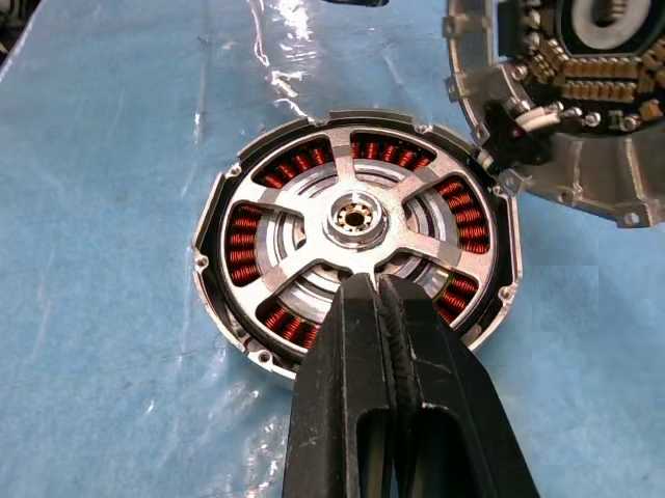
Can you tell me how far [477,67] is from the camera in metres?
0.11

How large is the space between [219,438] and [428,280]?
0.07 metres

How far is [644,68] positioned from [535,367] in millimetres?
83

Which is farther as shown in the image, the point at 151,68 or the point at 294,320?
the point at 151,68

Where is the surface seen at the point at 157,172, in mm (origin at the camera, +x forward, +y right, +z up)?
(180, -74, 35)

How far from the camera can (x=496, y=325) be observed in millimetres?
102

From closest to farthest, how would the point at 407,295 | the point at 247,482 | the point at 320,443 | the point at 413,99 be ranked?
the point at 320,443, the point at 407,295, the point at 247,482, the point at 413,99

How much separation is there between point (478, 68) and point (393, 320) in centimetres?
7.9

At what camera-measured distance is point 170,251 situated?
0.15m

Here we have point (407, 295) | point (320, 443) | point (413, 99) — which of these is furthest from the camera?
point (413, 99)

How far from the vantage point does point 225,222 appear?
0.391ft

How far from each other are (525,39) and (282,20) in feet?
0.63

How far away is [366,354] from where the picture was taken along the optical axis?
6.7 centimetres

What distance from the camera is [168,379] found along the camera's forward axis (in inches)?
5.01

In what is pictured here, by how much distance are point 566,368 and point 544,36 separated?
9.3 cm

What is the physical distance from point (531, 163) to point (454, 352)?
7.1 centimetres

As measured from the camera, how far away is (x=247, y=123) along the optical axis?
0.648 feet

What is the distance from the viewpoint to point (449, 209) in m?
0.12

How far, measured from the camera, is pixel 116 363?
13.1 centimetres

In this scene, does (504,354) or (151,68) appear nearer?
(504,354)

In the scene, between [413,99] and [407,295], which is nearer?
[407,295]

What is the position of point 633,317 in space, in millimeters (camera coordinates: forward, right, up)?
(130, 98, -21)

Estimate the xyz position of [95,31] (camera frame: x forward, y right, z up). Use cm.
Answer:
(25.2, -14.4, 13.8)
